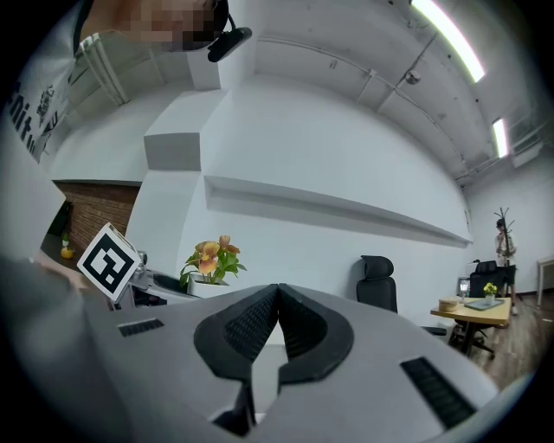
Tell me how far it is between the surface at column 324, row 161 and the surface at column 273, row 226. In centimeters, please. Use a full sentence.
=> Measured point to point, the surface at column 324, row 161 and the surface at column 273, row 226 are 55.3 cm apart.
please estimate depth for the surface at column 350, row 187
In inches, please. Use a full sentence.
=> The distance from the camera to the surface at column 350, row 187 is 31.1 in.
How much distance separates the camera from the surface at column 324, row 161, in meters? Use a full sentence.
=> From where the picture was taken, the surface at column 324, row 161 is about 0.810 m away.
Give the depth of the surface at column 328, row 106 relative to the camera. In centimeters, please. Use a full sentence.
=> The surface at column 328, row 106 is at a depth of 105.1 cm.
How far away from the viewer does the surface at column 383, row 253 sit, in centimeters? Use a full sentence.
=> The distance from the camera to the surface at column 383, row 253 is 89.8 cm.
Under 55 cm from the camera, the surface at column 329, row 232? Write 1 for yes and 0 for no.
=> 0
